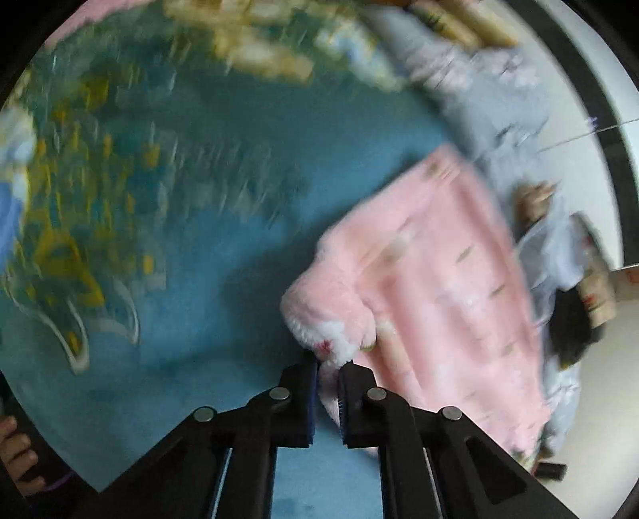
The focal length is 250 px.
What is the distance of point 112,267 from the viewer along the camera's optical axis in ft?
0.299

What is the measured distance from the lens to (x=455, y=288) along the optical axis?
19.0 cm

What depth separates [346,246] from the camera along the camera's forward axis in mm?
144

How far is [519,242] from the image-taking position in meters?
0.306

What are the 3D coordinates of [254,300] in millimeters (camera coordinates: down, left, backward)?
(11, 37, -128)

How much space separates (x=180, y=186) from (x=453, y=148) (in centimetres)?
36.5

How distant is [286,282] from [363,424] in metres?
0.091

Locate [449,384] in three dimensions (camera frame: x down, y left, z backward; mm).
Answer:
(86, -104, -171)

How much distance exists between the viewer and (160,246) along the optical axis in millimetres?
106

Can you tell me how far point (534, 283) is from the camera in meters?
0.289

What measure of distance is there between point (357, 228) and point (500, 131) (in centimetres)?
45.4

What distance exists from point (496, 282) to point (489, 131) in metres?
0.286

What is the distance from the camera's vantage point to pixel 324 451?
0.133 m

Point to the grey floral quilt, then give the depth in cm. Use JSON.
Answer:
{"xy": [491, 104], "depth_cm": 31.5}

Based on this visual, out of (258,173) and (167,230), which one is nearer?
(167,230)

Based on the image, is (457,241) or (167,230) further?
(457,241)

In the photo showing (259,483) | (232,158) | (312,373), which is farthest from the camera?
(232,158)

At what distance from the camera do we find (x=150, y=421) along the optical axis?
0.088 metres
